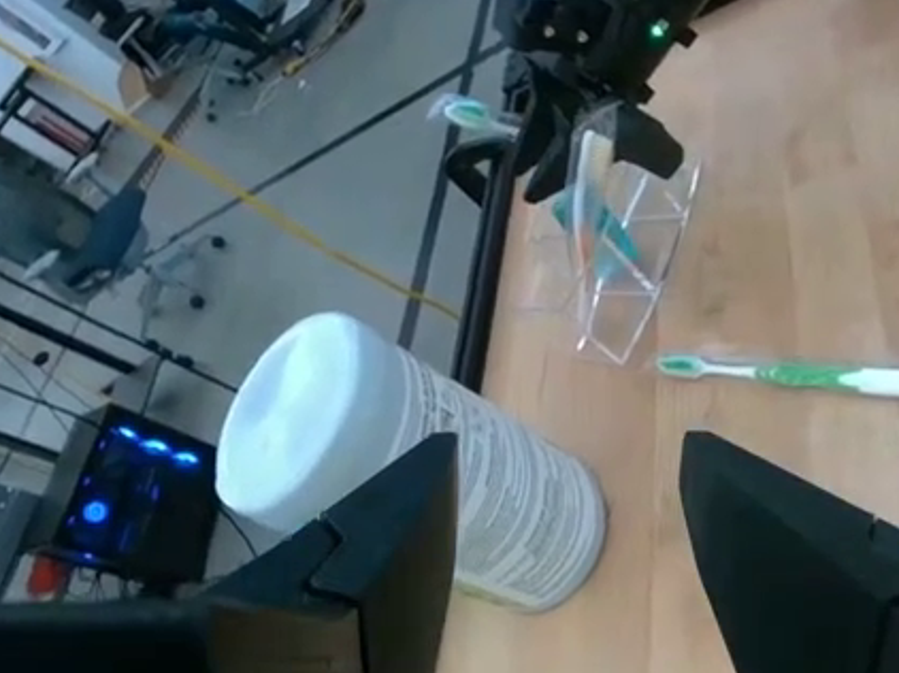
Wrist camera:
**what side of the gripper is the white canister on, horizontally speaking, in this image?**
Left

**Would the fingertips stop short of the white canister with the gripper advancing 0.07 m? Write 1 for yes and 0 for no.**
1

